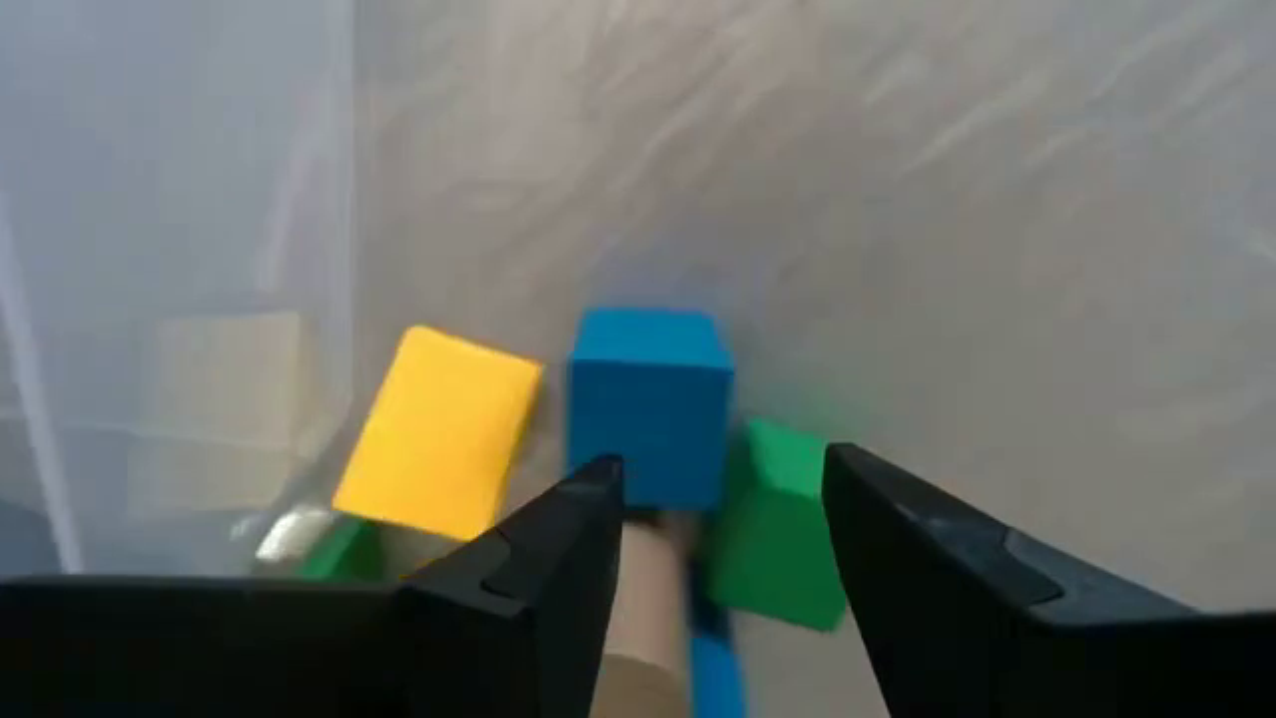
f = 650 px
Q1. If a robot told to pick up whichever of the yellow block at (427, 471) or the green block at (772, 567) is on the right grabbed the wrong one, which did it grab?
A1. the yellow block

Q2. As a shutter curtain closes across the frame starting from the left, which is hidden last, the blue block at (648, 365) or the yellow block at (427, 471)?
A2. the blue block

